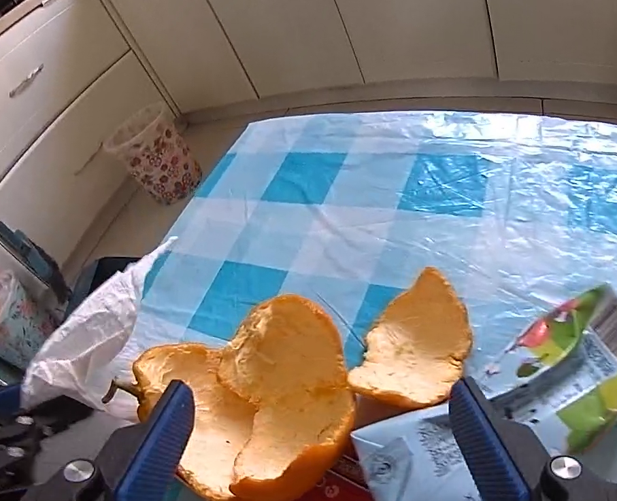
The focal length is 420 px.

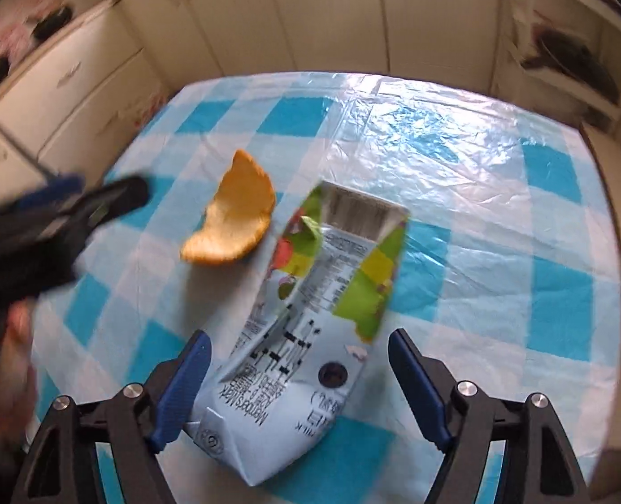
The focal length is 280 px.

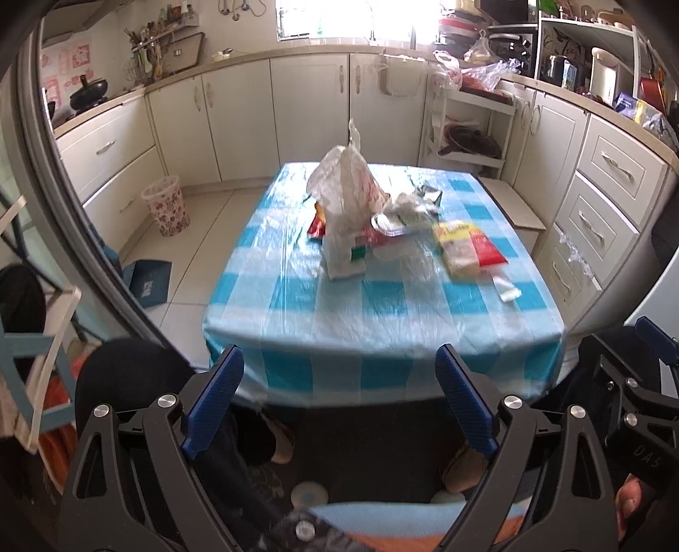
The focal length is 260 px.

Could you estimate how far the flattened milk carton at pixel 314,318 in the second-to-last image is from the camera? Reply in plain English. I'd say 0.110 m.
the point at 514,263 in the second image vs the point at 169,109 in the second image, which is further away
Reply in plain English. Looks like the point at 169,109 in the second image.
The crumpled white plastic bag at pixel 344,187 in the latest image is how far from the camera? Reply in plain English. Roughly 0.306 m.
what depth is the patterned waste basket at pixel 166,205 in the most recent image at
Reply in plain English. The camera is 1.016 m from the patterned waste basket at pixel 166,205 in the most recent image.
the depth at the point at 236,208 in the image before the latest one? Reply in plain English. Estimated at 0.179 m.
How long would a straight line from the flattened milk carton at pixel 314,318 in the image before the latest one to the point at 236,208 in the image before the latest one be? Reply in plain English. Around 0.102 m.
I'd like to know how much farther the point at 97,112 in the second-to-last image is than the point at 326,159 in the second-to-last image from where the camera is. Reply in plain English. Around 0.635 m, I think.
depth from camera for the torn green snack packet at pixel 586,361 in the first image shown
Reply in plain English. It's about 0.130 m away.
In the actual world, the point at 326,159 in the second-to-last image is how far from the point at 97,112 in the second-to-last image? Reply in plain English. Best guess: 1.265 m.
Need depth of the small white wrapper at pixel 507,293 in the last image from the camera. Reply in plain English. Depth: 0.315 m.
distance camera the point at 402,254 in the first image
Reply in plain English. It's about 0.241 m away.
